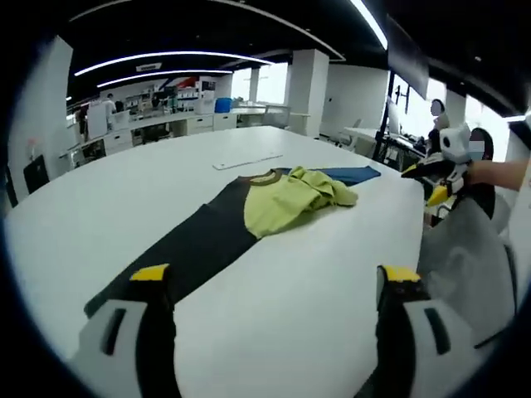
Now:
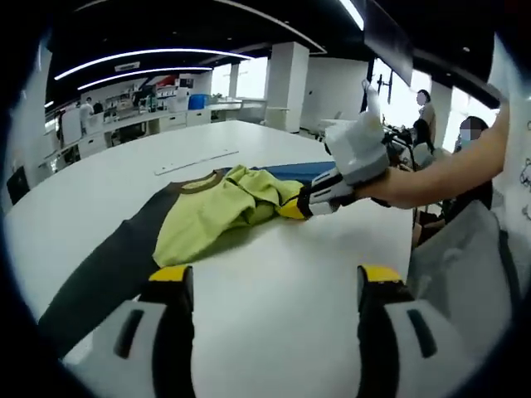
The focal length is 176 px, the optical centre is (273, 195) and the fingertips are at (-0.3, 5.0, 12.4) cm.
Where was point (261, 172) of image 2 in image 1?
[317, 172]
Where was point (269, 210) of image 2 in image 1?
[325, 200]
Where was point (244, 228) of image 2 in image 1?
[309, 212]
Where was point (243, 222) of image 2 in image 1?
[310, 207]
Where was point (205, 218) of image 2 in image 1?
[284, 202]
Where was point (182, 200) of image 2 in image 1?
[254, 190]
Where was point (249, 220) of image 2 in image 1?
[314, 206]
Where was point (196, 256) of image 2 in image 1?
[282, 228]
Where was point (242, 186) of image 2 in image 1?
[306, 181]
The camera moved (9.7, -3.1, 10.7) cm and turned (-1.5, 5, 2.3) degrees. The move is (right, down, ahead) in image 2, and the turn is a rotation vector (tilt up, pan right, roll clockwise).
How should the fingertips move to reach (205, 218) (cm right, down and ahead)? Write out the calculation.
Same point in image 1: (284, 202)
Lens distortion: small
Corrected for the turn = (284, 202) rotated by (1.5, -5, -2.3) degrees = (269, 197)
Disparity in x = 269 - 205 = 64 px
Pixels from centre = 269 - 273 = -4 px
Depth = (focal length * move right - pixels from centre * move ahead) / disparity = (176 * 9.7 - (-4) * 10.7) / 64 = (1707.2 - (-42.8)) / 64 = 1750 / 64 = 27.3 cm
Right of the camera ~ -11.2 cm
Down from the camera ~ 3.8 cm
Offset = (right, down, depth) - fingertips = (-11.2, 3.8, 27.3) - (-0.3, 5.0, 12.4) = (-10.9, -1.2, 14.9) cm
Between the fingers? no
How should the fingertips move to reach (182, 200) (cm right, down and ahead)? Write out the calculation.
Same point in image 1: (254, 190)
Lens distortion: too large to triangulate
Depth ~ 31.4 cm
Right of the camera ~ -18.0 cm
Down from the camera ~ 1.0 cm
Offset = (right, down, depth) - fingertips = (-18.0, 1.0, 31.4) - (-0.3, 5.0, 12.4) = (-17.7, -4.0, 19.0) cm
Between the fingers? no
